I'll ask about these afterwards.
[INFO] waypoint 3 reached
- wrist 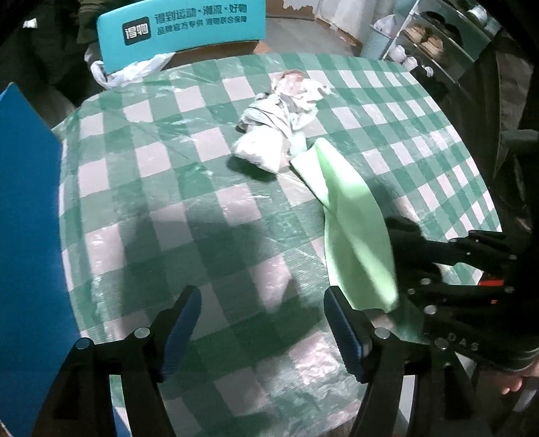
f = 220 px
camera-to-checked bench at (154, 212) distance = 15.8 cm
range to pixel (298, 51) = 92.8 cm
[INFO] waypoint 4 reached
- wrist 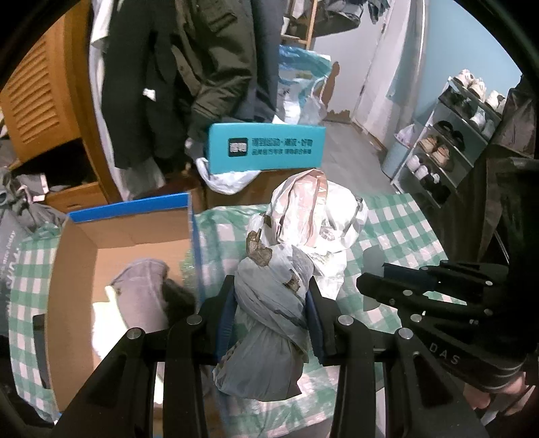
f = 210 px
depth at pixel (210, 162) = 50.2 cm
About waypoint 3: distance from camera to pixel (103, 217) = 14.0 cm
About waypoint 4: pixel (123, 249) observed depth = 31.1 cm
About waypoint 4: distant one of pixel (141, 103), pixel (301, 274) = pixel (141, 103)
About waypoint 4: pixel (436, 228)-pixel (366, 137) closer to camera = pixel (436, 228)
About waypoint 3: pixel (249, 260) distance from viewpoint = 16.7 cm
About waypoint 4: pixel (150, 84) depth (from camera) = 37.0 cm
